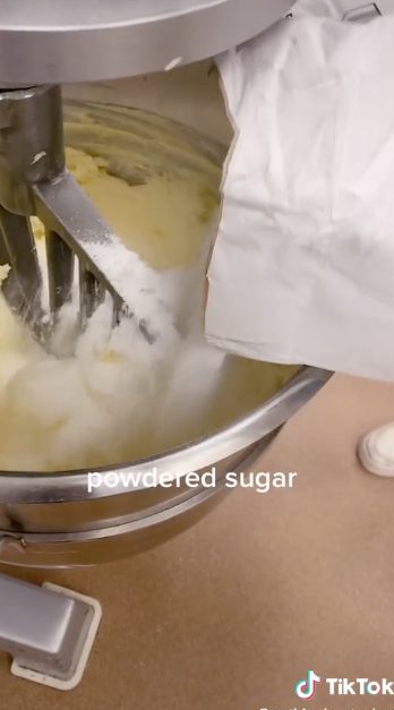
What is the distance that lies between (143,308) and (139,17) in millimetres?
396

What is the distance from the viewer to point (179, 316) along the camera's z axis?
685 millimetres

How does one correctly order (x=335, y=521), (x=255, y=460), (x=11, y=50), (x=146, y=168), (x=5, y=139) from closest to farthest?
(x=11, y=50), (x=5, y=139), (x=255, y=460), (x=146, y=168), (x=335, y=521)

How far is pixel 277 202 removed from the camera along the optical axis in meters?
0.40

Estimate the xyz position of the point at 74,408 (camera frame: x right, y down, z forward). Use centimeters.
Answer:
(-13, 6, 72)

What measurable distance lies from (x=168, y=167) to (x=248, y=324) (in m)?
0.46

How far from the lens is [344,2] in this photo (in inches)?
19.6

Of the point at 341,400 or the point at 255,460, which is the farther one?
the point at 341,400

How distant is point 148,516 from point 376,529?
0.58 m

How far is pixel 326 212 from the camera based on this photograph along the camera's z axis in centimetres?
40

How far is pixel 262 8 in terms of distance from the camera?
1.06ft

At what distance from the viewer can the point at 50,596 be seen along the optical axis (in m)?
0.89

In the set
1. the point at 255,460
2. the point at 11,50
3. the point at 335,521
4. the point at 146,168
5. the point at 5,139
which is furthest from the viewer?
the point at 335,521

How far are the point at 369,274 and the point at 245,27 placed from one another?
6.5 inches

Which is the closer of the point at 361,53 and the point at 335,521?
the point at 361,53

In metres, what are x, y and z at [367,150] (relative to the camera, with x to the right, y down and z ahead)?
(0.10, -0.12, 0.40)

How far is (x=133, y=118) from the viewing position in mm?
777

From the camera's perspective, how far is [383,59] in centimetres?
42

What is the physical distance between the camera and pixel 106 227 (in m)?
0.50

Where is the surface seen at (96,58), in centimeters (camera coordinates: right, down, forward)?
(-4, -13, 29)

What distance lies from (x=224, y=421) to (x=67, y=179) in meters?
0.33

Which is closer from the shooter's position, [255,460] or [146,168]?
[255,460]

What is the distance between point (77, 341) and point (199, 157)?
0.27 metres
